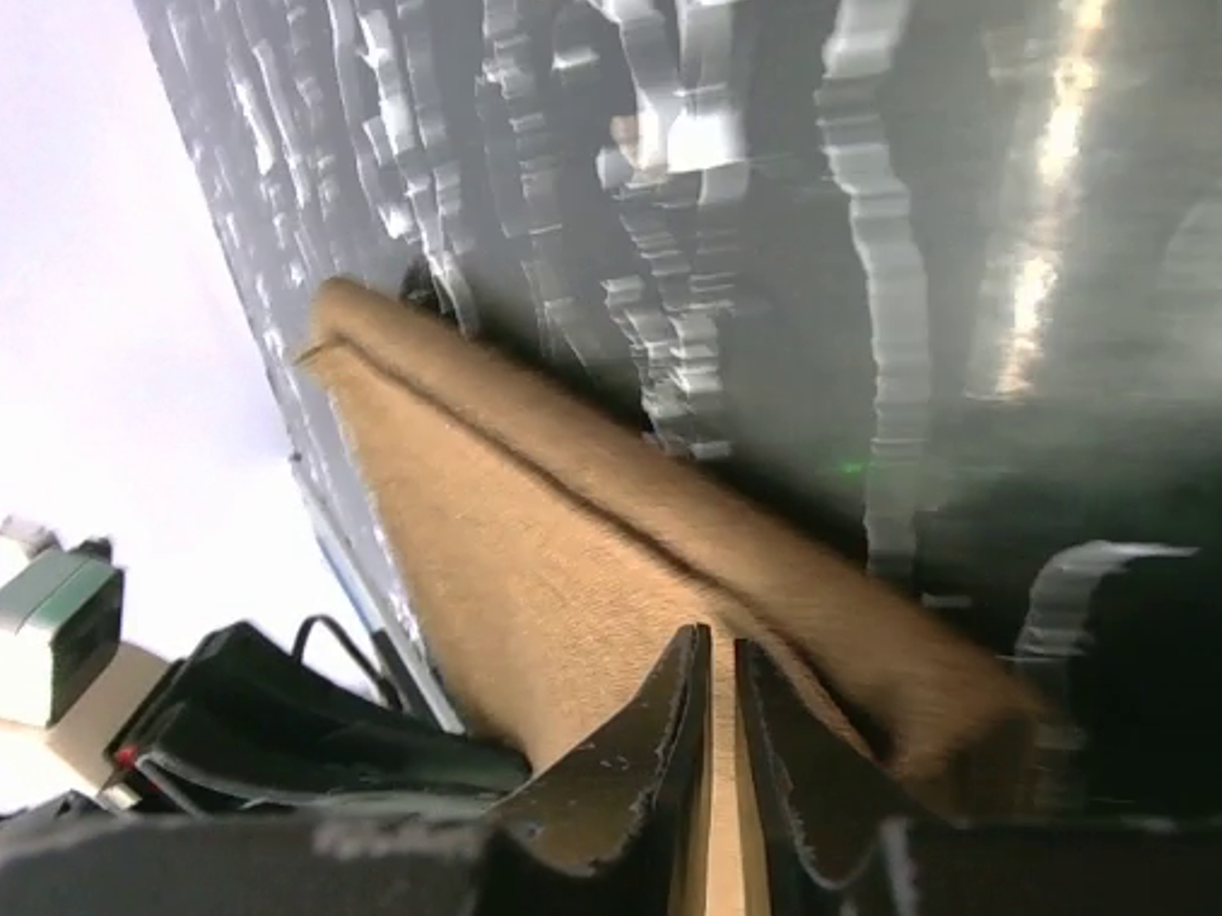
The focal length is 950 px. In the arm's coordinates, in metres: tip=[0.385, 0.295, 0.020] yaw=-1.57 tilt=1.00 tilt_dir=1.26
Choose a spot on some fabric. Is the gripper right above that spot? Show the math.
Fabric: at (557, 545)
Going straight down, the gripper lands at: (714, 653)
Gap right in the picture: about -0.055 m
Gap up in the picture: about -0.011 m (as if seen from straight overhead; perspective puts the point's pixel above the landing spot)
Picture right, in the arm's axes = (cos(yaw), sin(yaw)) = (cos(-1.57), sin(-1.57)) = (0.001, -1.000)
Picture up, in the arm's axes = (-sin(yaw), cos(yaw)) = (1.000, 0.001)
Move = gap right * picture right + gap up * picture up = -0.055 * (0.001, -1.000) + (-0.011) * (1.000, 0.001) = (-0.011, 0.055) m
Goal = tip + move = (0.385, 0.295) + (-0.011, 0.055) = (0.374, 0.350) m
Length of the move = sqrt((-0.011)^2 + 0.055^2) = 0.056 m
Lined up (within 0.02 m)? 0.056 >= 0.02, so no
